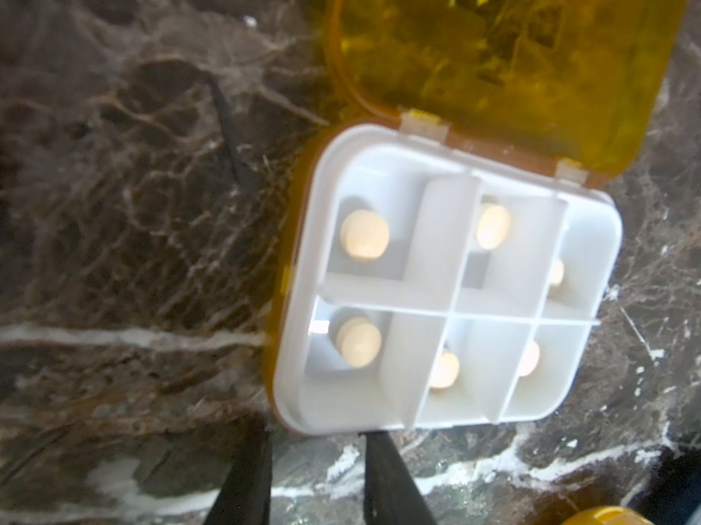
Compute the depth of the surface at (49, 165) in camera coordinates.
A) 6 centimeters
B) 3 centimeters
C) 2 centimeters
D) 1 centimeter
A)
Figure out whether the surface at (564, 192) or the surface at (33, 142) is nearer the camera.
A) the surface at (33, 142)
B) the surface at (564, 192)
A)
How far does the surface at (13, 322) lie from the point of view of this shot?
A) 1 centimeter
B) 3 centimeters
C) 2 centimeters
D) 7 centimeters
D)
Which is closer: the square white plastic pillbox at (442, 284), the surface at (674, 352)?
A) the square white plastic pillbox at (442, 284)
B) the surface at (674, 352)
A)
What is the depth value of the surface at (461, 29)?
A) 9 centimeters
B) 5 centimeters
A)
Give me the range from the camera to the surface at (305, 345).
A) 14 centimeters
B) 8 centimeters
B)
Find the distance between the surface at (13, 322) and the square white plastic pillbox at (442, 284).
A) 5 centimeters
B) 31 centimeters
C) 9 centimeters
D) 17 centimeters
C)
